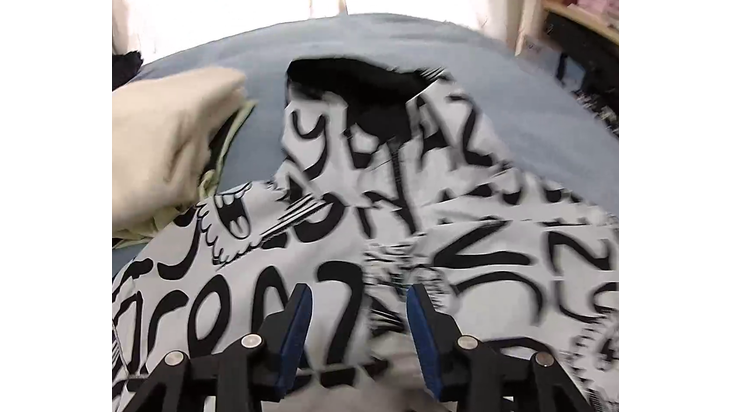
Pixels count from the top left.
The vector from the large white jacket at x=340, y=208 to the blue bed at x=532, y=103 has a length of 461 millimeters.
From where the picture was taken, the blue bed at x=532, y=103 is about 437 millimeters away.
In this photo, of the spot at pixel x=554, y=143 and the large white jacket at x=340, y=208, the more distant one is the spot at pixel x=554, y=143.
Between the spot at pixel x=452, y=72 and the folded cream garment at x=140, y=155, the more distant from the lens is the spot at pixel x=452, y=72.
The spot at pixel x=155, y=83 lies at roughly 311 millimeters from the camera.
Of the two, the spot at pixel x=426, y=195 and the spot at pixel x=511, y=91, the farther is the spot at pixel x=511, y=91.
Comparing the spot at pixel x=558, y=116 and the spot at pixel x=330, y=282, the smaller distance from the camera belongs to the spot at pixel x=330, y=282.
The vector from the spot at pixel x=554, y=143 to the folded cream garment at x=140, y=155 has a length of 563 millimeters.
